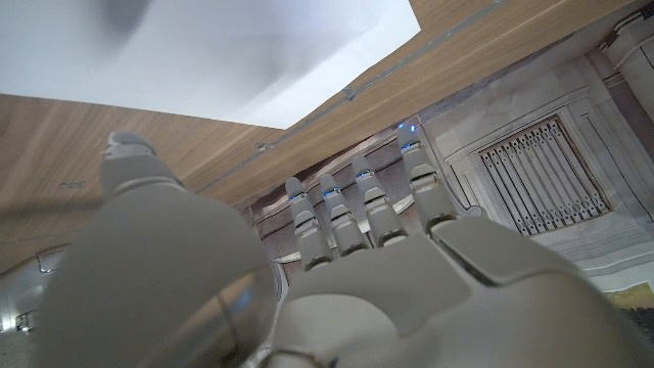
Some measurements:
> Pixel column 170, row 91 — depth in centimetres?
19.4
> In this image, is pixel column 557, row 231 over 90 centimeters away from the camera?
no
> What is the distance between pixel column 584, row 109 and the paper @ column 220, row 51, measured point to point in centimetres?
60.9
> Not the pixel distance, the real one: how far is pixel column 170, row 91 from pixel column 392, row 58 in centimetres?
23.7
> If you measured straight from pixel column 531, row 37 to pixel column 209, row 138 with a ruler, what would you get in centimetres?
51.1
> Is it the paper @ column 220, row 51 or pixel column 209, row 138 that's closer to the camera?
paper @ column 220, row 51
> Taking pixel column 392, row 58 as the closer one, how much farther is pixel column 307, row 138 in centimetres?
14.9
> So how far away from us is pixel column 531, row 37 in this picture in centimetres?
36.3
